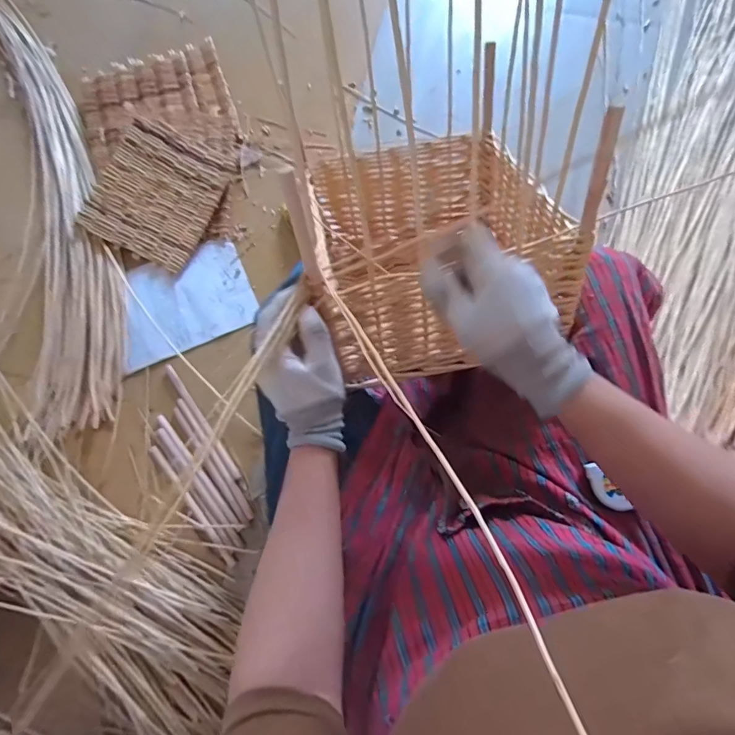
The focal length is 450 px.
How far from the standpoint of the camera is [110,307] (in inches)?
36.74

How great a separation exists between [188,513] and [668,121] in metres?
1.310

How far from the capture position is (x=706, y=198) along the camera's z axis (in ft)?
2.983

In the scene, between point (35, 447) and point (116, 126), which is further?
point (116, 126)

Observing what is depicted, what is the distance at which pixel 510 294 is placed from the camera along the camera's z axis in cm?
34.5

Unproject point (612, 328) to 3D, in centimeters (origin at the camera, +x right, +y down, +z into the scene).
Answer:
(27.1, -4.3, 49.9)

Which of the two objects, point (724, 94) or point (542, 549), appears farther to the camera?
point (724, 94)

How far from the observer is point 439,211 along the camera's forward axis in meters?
0.706

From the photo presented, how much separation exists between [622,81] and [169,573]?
1388 mm

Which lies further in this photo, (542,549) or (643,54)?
(643,54)

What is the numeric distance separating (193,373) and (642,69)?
3.959 feet

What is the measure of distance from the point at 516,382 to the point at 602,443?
0.274ft

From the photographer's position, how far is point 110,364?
2.966ft

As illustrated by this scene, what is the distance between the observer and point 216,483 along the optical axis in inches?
33.51

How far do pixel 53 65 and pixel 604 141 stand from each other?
4.208ft

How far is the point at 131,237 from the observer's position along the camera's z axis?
0.943m

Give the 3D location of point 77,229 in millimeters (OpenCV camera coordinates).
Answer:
(-617, -294, 951)

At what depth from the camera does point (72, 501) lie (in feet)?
2.683

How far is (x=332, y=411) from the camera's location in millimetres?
437

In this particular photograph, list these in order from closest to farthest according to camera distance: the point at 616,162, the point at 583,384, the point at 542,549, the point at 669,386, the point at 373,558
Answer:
the point at 583,384 < the point at 542,549 < the point at 373,558 < the point at 669,386 < the point at 616,162

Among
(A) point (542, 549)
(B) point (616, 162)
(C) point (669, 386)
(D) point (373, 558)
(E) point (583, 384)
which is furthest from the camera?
(B) point (616, 162)

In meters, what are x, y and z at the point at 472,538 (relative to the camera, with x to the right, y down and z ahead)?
(0.102, 0.166, 0.440)

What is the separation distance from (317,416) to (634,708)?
30.3cm
